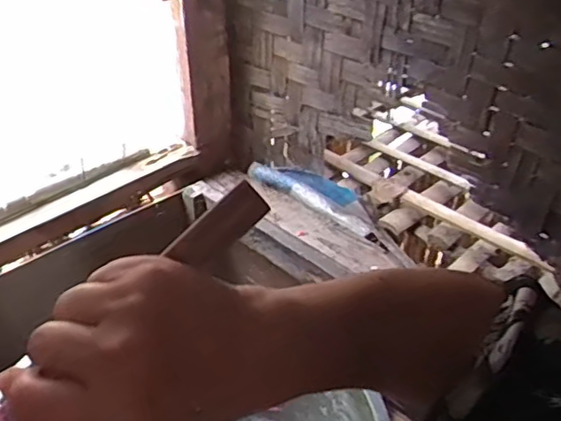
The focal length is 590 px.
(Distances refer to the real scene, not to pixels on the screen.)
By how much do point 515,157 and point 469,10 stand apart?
17.9 centimetres

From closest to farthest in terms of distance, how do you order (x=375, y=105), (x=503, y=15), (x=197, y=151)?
(x=503, y=15) → (x=375, y=105) → (x=197, y=151)

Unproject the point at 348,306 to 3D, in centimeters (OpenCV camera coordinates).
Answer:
(3.6, 5.1, 31.6)

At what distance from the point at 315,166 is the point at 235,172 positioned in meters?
0.166

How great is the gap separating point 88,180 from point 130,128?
4.90 inches

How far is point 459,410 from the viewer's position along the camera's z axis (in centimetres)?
32.3

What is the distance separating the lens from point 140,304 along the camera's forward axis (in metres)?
0.235

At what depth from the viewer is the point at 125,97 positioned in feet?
3.333

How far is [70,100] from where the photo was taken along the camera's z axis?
3.282 feet

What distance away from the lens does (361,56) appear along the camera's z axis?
2.737ft

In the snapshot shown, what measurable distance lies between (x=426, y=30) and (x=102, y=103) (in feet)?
1.850

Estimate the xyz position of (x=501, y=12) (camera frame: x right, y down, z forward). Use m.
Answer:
(0.238, -0.213, 0.650)

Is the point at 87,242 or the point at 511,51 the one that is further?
the point at 87,242

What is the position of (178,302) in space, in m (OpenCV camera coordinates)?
(-0.043, 0.039, 0.247)

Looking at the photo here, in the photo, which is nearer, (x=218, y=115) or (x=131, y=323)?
(x=131, y=323)

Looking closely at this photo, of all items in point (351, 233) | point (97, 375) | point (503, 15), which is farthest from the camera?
point (351, 233)

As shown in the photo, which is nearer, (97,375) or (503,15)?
(97,375)

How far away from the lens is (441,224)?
36.28 inches

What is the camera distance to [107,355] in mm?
225

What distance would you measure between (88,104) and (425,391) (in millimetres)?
846

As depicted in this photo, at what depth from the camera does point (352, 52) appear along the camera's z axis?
2.769ft

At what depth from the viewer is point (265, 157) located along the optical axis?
107.2 cm

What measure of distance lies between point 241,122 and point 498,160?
0.470m
